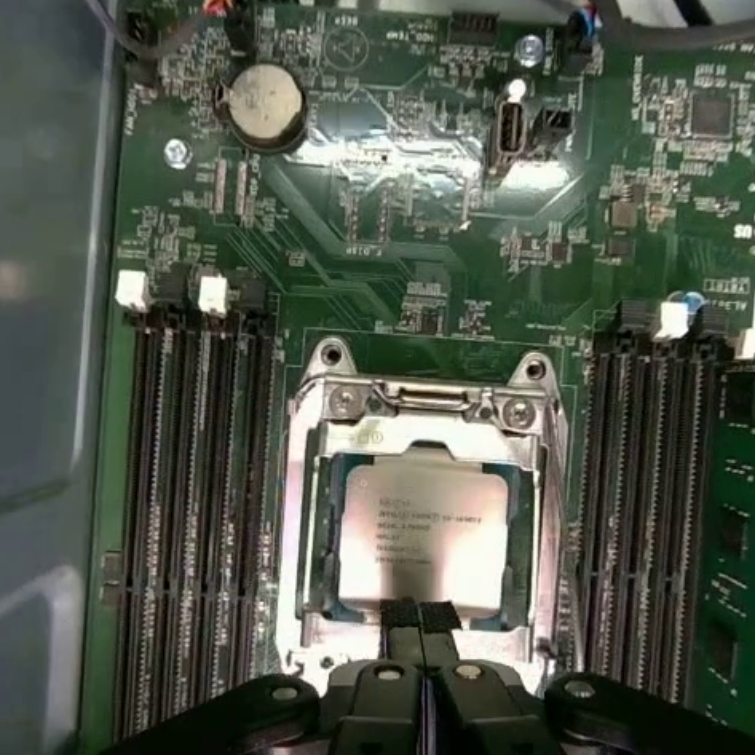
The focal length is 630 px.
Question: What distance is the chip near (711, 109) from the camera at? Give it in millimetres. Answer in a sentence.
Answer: The depth of the chip near (711, 109) is 173 millimetres.

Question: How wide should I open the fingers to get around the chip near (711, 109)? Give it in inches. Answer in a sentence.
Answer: The chip near (711, 109) measures 0.4 inches across.

